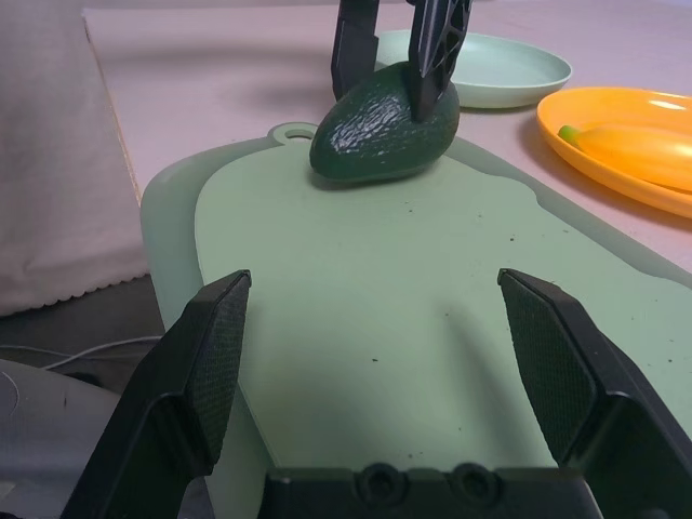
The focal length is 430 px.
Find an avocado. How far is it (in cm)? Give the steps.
Location: (369, 140)
Endpoints: (353, 88), (416, 172)
Span in the image = sqrt((416 - 353)**2 + (172 - 88)**2) = 105 px
True span ~ 5.7 cm
Distance = focal length * true span / span in the image = 430 * 5.7 / 105 = 23.3 cm
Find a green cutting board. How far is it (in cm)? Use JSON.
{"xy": [378, 354], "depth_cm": 15.3}
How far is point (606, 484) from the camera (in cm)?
7.7
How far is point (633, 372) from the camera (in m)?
0.08
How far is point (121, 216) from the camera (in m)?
1.03
